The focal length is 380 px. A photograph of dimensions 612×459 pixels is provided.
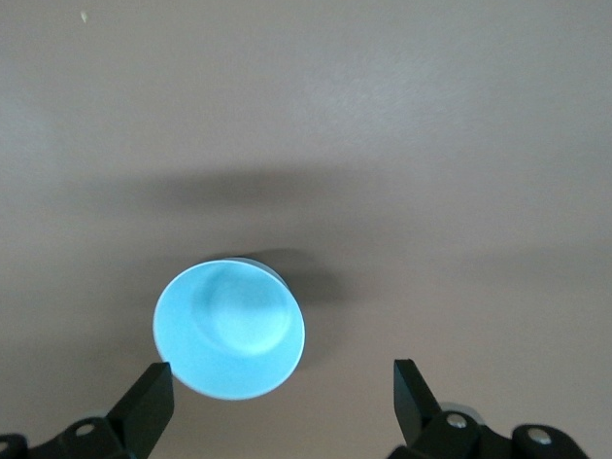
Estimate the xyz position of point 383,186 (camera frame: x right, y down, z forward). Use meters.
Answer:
(0.064, -0.036, 0.313)

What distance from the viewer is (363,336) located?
347 mm

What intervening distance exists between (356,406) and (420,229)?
18.5cm

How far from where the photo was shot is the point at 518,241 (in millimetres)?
319

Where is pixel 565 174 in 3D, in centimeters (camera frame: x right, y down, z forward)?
(21.3, -4.5, 30.4)

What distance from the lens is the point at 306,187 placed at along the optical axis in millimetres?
315

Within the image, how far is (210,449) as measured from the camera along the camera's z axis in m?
0.385

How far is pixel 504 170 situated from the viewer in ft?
1.000

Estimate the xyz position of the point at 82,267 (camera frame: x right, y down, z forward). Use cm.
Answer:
(-20.4, 3.5, 34.2)

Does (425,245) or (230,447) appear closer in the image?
(425,245)

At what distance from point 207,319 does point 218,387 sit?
0.060 metres

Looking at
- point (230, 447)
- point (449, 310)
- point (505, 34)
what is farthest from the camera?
point (230, 447)

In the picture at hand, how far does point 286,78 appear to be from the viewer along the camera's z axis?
0.966ft

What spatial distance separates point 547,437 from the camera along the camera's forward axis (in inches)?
3.65

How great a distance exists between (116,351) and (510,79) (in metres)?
0.421

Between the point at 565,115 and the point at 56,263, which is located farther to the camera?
the point at 56,263

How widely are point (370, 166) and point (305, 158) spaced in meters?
0.054

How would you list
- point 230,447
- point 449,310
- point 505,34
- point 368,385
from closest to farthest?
point 505,34
point 449,310
point 368,385
point 230,447

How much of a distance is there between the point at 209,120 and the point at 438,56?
186mm

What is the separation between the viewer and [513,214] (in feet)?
1.028

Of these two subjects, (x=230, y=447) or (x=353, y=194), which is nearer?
(x=353, y=194)

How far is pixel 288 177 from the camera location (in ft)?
1.030

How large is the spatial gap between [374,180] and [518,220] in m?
0.127
